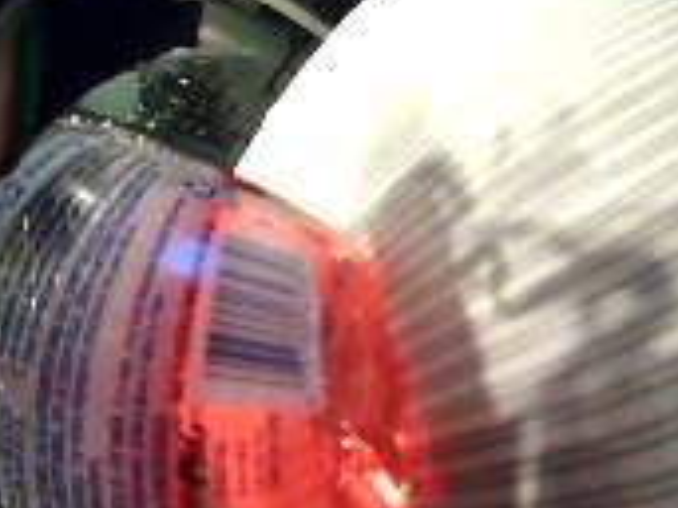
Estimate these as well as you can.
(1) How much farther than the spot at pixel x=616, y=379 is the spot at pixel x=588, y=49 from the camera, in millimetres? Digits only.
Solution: 27
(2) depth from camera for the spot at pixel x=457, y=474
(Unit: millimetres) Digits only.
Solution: 52
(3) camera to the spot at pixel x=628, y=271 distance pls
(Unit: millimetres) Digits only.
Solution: 40
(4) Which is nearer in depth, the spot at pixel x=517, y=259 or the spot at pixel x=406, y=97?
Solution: spot at pixel x=517, y=259
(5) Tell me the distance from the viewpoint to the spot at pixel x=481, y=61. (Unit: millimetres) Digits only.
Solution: 98
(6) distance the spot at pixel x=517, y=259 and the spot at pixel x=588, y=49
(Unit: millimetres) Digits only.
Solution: 70
